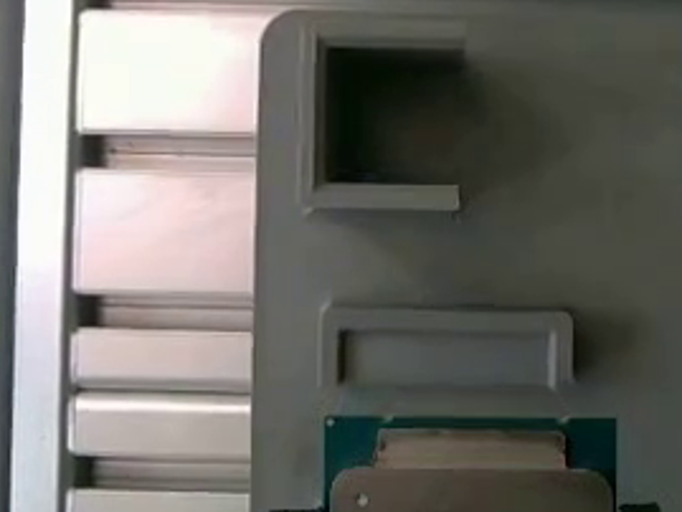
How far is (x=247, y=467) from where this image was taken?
10.18 inches

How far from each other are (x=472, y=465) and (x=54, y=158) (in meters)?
0.15

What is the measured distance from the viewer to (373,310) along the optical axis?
23.5 centimetres

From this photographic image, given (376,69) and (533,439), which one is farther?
(376,69)

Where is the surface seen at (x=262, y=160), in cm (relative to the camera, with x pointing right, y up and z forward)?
(-1.9, 2.3, 24.6)

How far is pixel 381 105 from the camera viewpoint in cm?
24.2

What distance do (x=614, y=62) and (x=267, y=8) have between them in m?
0.09

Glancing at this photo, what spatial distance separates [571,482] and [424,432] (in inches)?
1.04

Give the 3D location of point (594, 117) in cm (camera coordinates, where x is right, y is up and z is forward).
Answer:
(6.2, 3.4, 24.0)

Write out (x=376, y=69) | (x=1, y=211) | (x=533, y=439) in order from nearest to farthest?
(x=533, y=439) < (x=376, y=69) < (x=1, y=211)

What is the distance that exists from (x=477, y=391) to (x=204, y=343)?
0.226 feet

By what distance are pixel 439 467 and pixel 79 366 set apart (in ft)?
0.43

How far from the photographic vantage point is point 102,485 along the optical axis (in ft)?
0.86

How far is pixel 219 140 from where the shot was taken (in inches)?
10.04

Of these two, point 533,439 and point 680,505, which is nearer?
point 533,439

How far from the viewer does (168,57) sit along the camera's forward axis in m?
0.25

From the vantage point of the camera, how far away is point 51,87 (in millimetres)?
255

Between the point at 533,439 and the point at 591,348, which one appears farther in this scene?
the point at 591,348

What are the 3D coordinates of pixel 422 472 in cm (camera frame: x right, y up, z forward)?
(1.2, -3.2, 15.4)

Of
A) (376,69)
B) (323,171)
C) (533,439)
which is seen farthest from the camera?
(376,69)

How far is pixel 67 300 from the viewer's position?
0.26 meters

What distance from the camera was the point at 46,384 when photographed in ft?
0.85

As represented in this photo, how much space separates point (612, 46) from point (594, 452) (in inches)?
4.56
